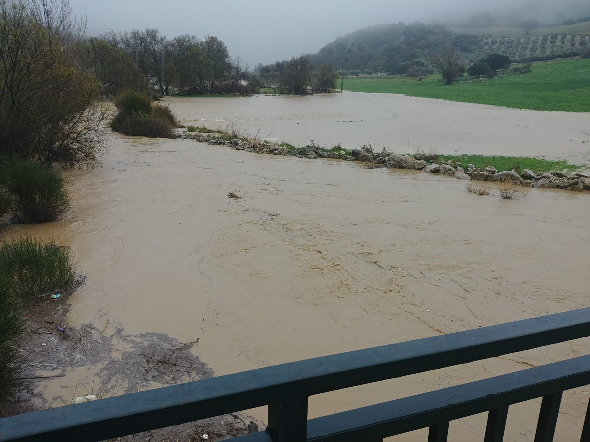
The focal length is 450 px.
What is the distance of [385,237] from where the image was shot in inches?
341

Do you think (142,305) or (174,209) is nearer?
(142,305)

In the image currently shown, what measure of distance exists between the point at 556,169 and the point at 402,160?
530cm

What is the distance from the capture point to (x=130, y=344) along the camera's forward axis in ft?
16.3

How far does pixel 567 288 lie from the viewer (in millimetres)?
6922

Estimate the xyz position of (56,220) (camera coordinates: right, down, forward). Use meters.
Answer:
(-4.88, -0.01, 9.29)

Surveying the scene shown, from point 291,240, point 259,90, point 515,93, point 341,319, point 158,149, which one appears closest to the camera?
point 341,319

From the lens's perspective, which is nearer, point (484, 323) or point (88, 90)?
point (484, 323)

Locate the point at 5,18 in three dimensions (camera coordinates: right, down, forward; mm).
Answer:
(-6876, -4815, 10766)

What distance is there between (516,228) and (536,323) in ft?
29.6

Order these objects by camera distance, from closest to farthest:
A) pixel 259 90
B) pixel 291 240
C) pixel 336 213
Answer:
pixel 291 240 < pixel 336 213 < pixel 259 90

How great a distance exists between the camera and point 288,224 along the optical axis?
9.28 metres

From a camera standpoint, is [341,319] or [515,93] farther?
[515,93]

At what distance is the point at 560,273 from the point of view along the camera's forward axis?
741 centimetres

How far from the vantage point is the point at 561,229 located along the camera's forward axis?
31.8 feet

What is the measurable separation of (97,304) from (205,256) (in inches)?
81.9

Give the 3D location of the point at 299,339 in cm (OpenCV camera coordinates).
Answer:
(6, 139, 532)

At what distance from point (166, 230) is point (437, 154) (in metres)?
12.7

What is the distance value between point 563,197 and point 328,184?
6.48 meters

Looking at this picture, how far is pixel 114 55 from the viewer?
42.8 metres

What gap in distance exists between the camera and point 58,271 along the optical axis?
6.00m

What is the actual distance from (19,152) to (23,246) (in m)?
7.12

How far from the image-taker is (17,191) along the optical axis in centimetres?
880
